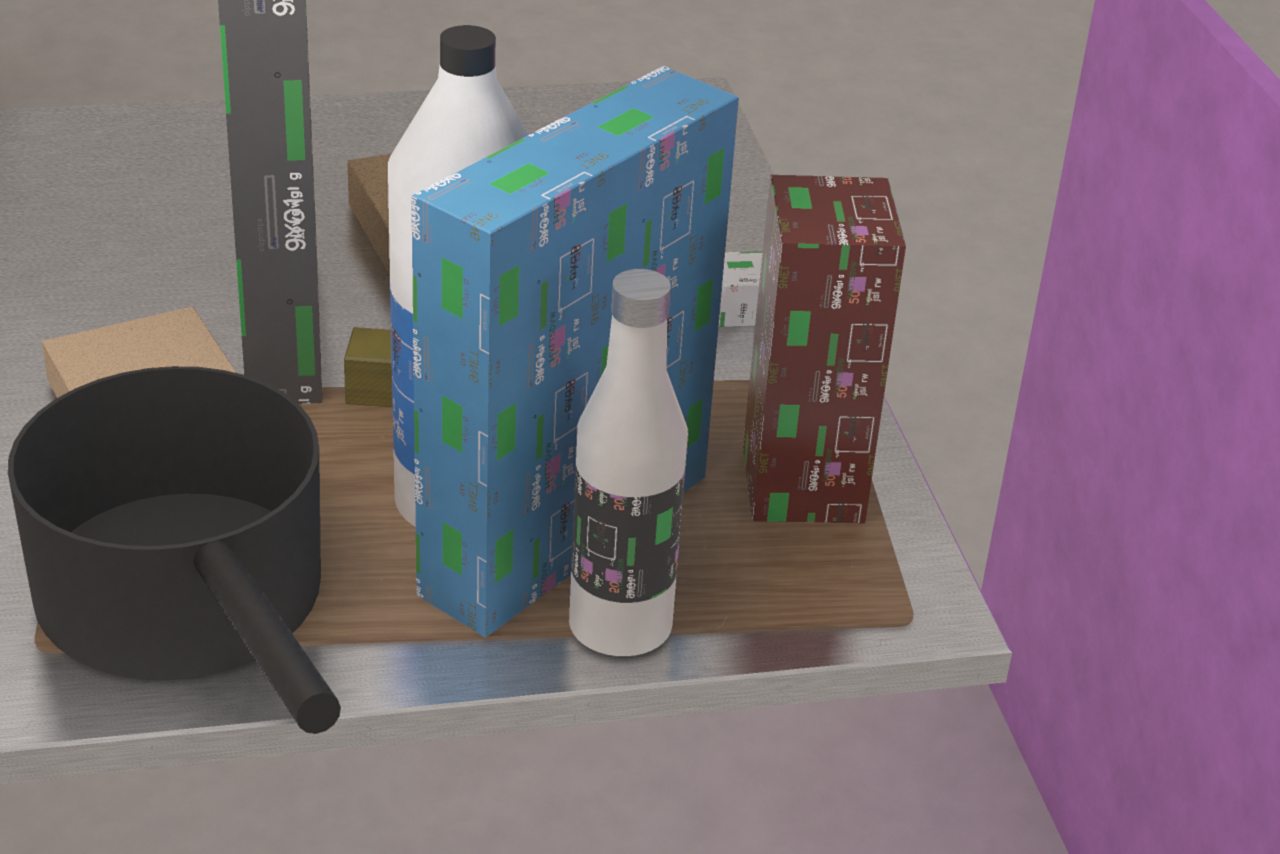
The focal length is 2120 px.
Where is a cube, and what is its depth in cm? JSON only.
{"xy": [368, 368], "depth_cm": 137.2}
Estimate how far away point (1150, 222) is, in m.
1.770
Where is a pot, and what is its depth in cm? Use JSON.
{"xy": [172, 490], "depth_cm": 129.7}
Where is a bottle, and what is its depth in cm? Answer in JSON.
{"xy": [629, 481], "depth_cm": 113.4}
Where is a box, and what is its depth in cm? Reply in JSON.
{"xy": [821, 346], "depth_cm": 123.7}
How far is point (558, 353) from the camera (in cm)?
115.0
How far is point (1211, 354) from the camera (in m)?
1.678
